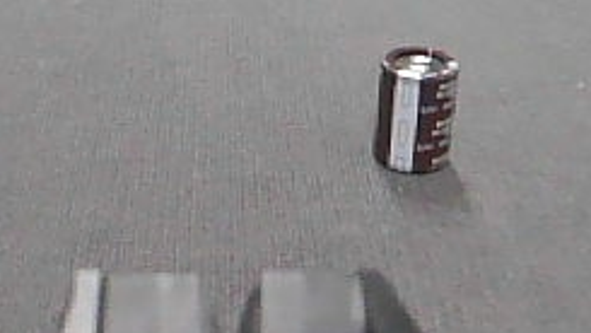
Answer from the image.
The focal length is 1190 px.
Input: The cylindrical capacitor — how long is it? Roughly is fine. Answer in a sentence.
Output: The longest visible dimension of the cylindrical capacitor is 5 cm.
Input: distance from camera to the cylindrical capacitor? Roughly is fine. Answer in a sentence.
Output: In this image, the depth of the cylindrical capacitor is roughly 44 cm.
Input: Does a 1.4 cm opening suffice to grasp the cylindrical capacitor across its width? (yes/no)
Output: No
